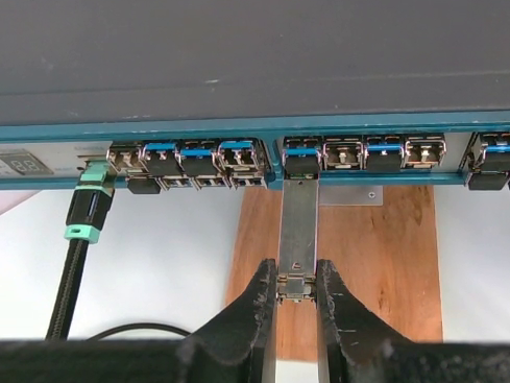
What does the metal bracket at (296, 278) measure lengthwise?
=> Estimated 1.7 inches.
Is the width of the metal bracket at (296, 278) above 0.9 inches?
=> No.
Let me know the depth of the metal bracket at (296, 278).
=> Its depth is about 5.3 inches.
